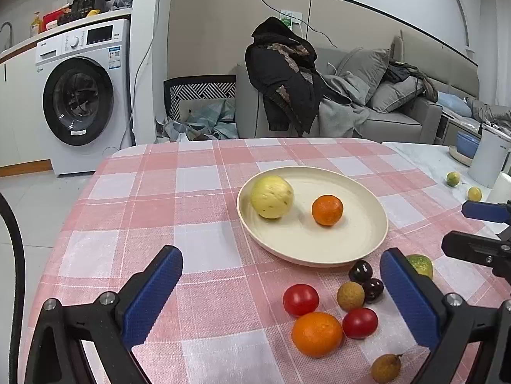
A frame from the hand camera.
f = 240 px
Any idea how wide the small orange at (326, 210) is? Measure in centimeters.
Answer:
About 3.9 cm
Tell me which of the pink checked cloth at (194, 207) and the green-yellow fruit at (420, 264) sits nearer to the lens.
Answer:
The green-yellow fruit
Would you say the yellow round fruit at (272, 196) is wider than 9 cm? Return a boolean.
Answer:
False
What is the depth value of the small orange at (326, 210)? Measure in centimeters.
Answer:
About 28.0 cm
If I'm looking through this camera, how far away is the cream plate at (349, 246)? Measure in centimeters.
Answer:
About 26.9 cm
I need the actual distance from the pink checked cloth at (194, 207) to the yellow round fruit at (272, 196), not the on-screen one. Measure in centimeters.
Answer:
About 11.0 cm
